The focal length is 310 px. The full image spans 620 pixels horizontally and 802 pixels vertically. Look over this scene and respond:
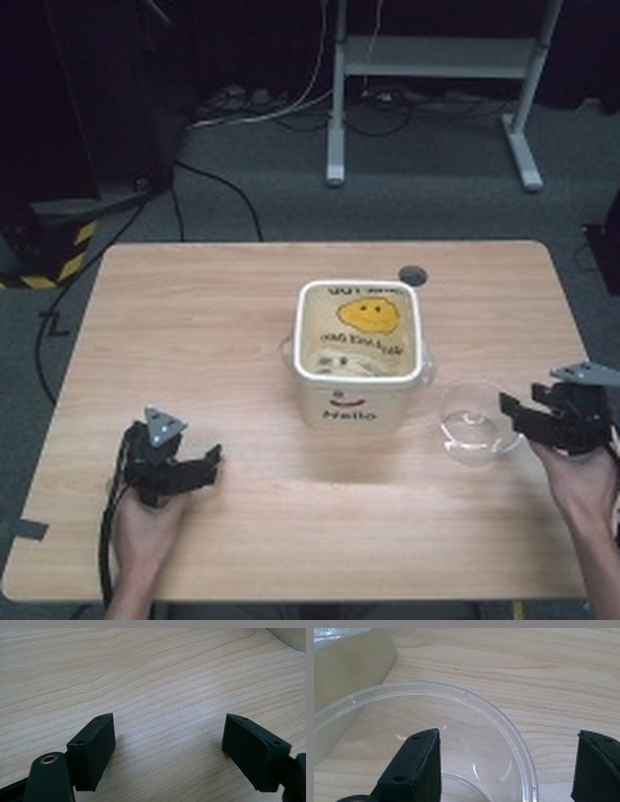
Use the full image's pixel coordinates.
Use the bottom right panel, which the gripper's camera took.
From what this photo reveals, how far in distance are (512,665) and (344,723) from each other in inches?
5.34

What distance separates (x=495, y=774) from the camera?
195mm

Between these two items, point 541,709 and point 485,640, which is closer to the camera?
point 541,709

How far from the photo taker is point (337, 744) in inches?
8.83

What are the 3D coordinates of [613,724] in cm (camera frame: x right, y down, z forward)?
(10.2, 0.7, 20.7)

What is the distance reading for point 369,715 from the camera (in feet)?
0.77

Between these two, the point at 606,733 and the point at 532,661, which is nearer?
the point at 606,733

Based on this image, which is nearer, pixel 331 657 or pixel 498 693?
pixel 331 657

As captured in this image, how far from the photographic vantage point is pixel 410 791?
0.241ft

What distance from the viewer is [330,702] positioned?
20.8 centimetres

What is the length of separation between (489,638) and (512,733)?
116mm

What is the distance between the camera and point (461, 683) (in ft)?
0.81

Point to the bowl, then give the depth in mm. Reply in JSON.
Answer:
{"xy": [481, 780], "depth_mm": 194}

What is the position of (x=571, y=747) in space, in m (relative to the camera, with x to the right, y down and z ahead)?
(0.070, 0.022, 0.201)

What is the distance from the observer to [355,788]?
0.20 metres

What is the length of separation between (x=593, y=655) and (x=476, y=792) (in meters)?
0.15

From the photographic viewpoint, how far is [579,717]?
214 millimetres

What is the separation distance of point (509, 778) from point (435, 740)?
0.10m
